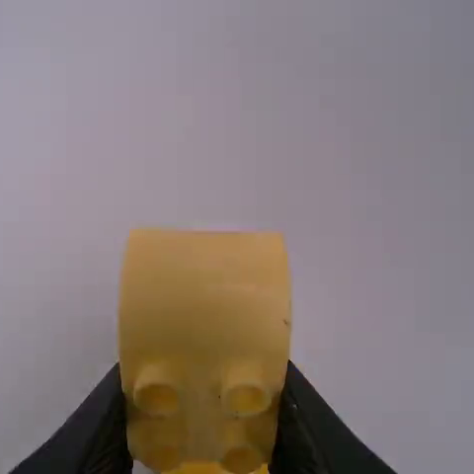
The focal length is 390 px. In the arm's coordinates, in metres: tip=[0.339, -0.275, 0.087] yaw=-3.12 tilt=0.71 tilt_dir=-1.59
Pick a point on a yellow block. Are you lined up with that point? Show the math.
Yellow block: pixel (205, 301)
Spot straight below the gripper: (203, 380)
Gap right in the image ≈ 0.000 m
Gap up in the image ≈ 0.017 m
Image right, in the arm's axes = (cos(yaw), sin(yaw)) = (cos(-3.12), sin(-3.12)) = (-1.000, -0.022)
Image up, in the arm's axes = (-sin(yaw), cos(yaw)) = (0.022, -1.000)
Move = gap right × image right + gap up × image up = 0.000 × (-1.000, -0.022) + 0.017 × (0.022, -1.000) = (0.000, -0.017) m
New position = tip + move = (0.339, -0.275) + (0.000, -0.017) = (0.339, -0.292) m
Distance to move = √(0.000² + (-0.017)²) = 0.017 m
Lined up (within 0.02 m)? 0.017 < 0.02, so yes
